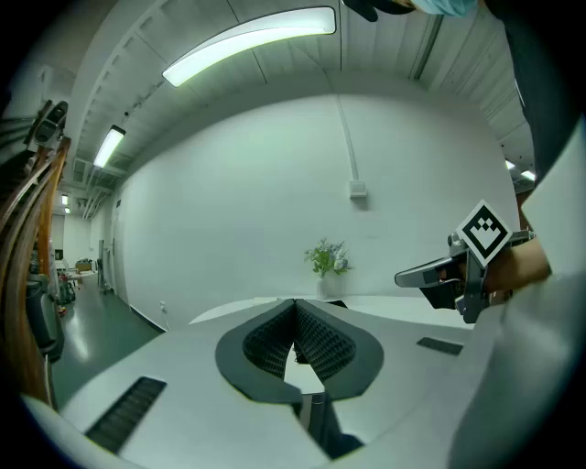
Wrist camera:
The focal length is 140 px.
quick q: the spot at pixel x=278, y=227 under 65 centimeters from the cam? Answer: No.
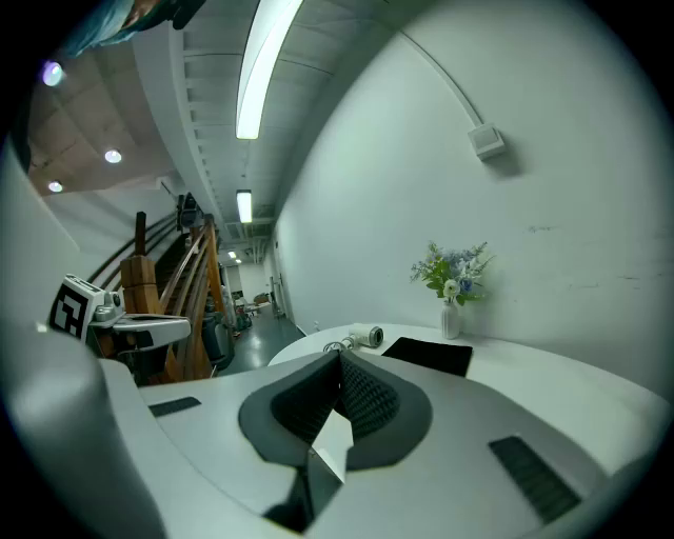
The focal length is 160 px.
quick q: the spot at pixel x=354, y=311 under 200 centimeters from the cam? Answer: Yes.
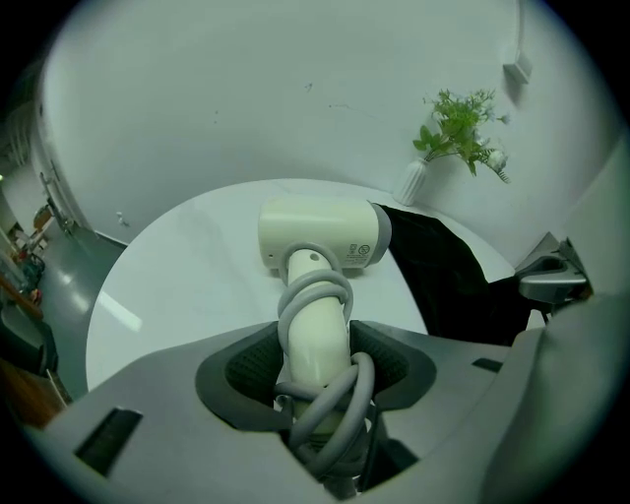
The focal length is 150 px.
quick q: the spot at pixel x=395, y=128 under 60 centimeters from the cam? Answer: Yes.
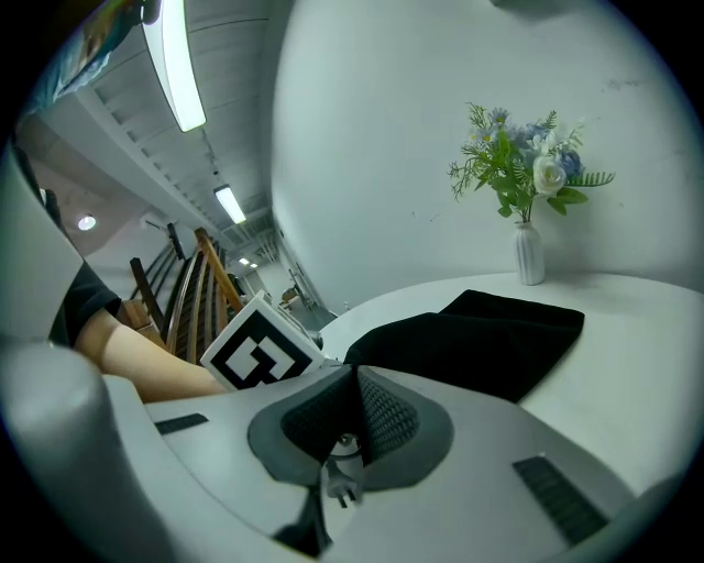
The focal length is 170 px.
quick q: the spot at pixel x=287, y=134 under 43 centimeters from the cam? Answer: No.
